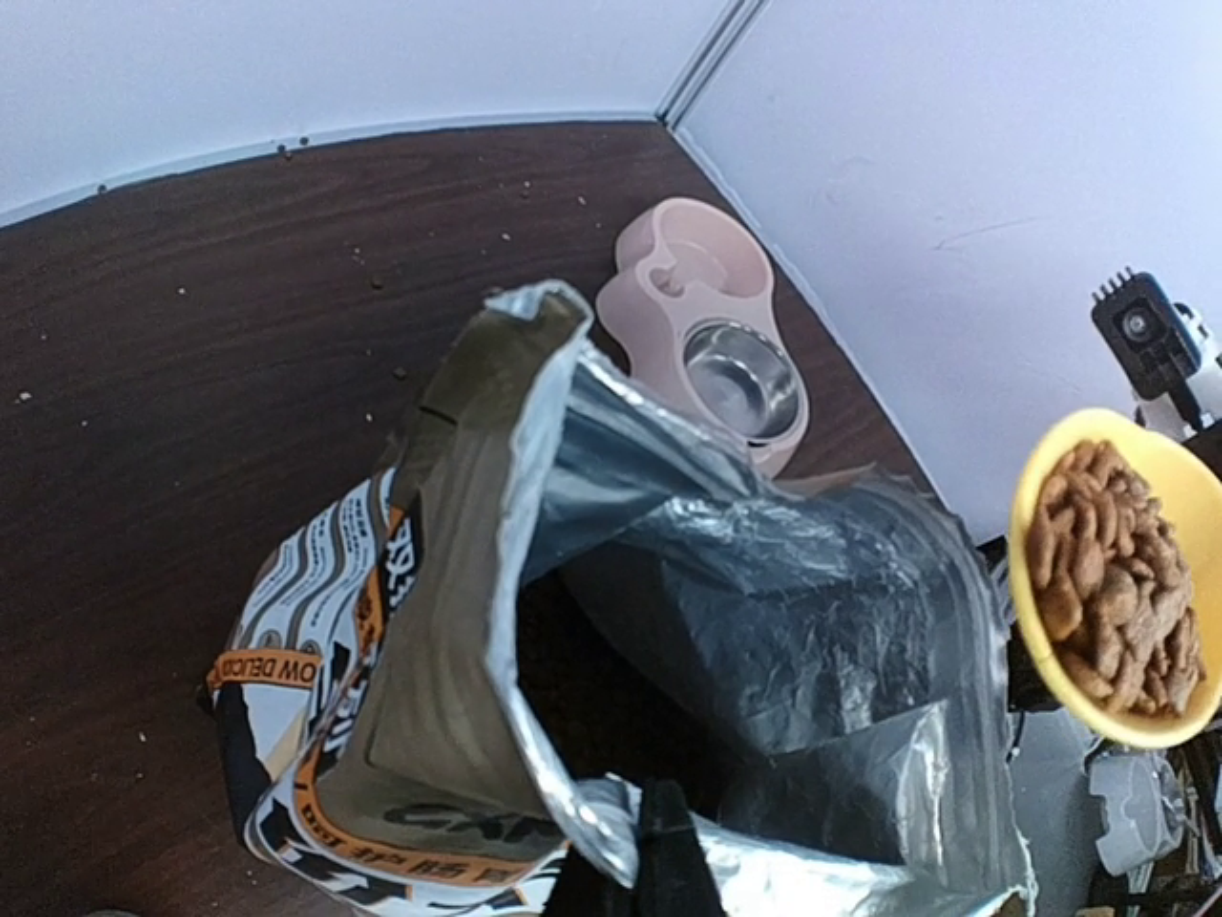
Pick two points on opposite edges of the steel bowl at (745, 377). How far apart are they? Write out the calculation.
True size ≈ 11.6 cm
Opposite edges: (695, 330), (792, 427)
Size in the image = sqrt((792 - 695)^2 + (427 - 330)^2) = 137 px
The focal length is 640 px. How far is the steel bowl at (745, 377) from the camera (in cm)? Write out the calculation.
Distance = focal length * true size / size in the image = 640 * 11.6 / 137 = 54.2 cm
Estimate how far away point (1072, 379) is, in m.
0.57
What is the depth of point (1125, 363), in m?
0.22
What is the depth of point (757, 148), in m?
0.74
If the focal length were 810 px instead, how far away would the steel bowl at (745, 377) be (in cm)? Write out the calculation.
Distance = focal length * true size / size in the image = 810 * 11.6 / 137 = 68.6 cm
